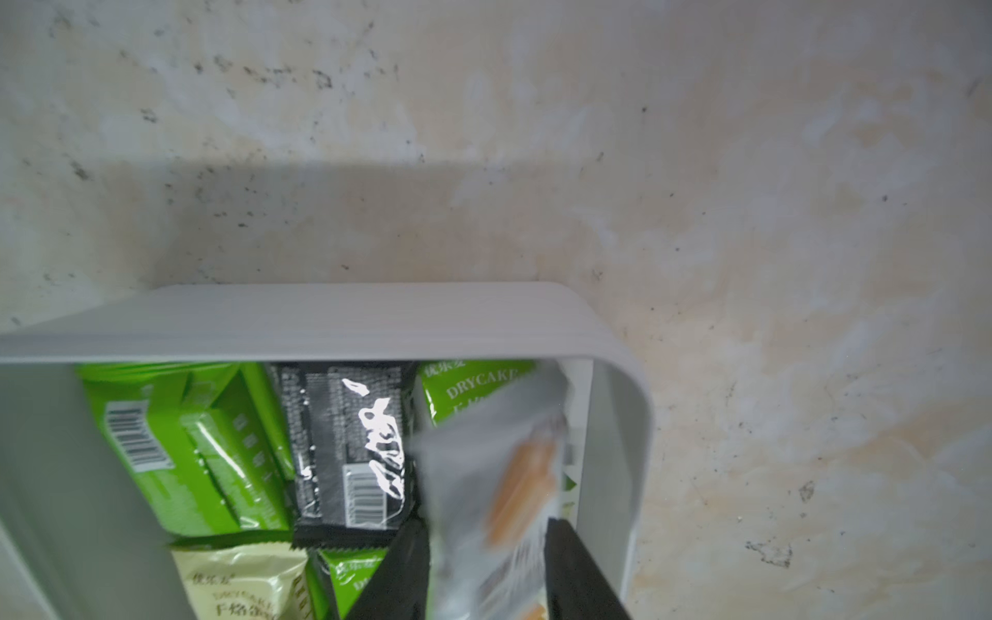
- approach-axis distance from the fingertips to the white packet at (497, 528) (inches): 0.4
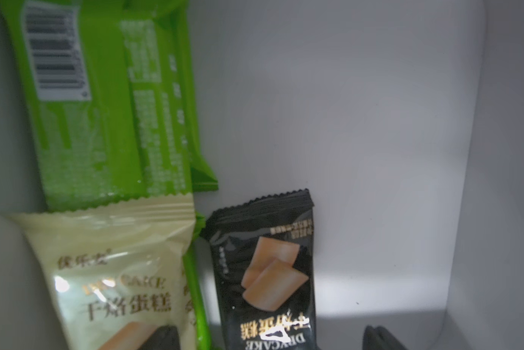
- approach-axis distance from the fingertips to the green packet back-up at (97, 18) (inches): 0.8
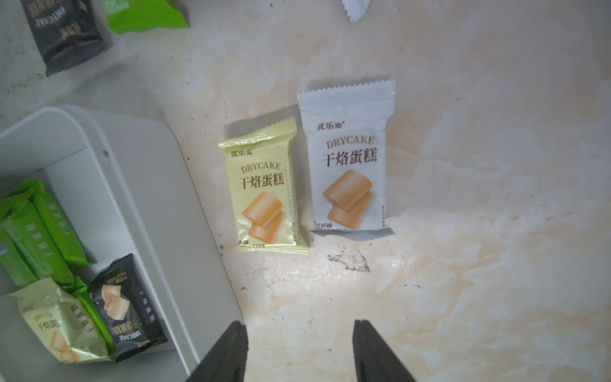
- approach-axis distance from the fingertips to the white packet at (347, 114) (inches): 2.7
